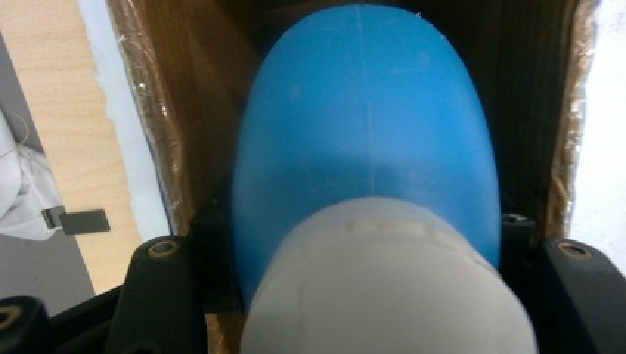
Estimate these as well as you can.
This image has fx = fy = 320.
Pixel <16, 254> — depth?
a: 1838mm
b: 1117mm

b

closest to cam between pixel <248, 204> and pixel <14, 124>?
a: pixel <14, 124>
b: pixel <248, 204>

b

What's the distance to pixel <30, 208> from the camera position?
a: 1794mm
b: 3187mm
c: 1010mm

c

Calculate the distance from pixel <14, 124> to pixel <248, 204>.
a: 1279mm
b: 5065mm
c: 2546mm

a

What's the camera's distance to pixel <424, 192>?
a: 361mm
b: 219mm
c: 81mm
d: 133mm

c

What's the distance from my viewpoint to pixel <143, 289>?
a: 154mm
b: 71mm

b

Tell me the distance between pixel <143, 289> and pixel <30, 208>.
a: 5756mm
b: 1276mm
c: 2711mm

b

